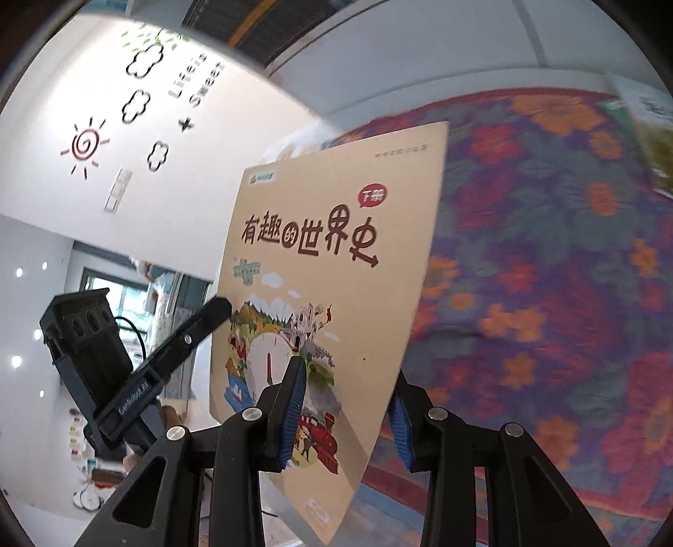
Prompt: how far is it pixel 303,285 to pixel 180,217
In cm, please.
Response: Close to 153.2 centimetres.

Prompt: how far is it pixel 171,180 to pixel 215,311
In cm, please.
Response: Close to 150.1 centimetres.

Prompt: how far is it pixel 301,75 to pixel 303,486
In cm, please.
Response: Close to 61.1 centimetres.

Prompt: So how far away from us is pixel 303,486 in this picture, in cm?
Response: Depth: 12.1 centimetres.

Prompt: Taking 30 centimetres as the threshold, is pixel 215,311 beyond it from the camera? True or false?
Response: false

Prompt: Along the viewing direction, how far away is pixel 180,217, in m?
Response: 1.266 metres, roughly.

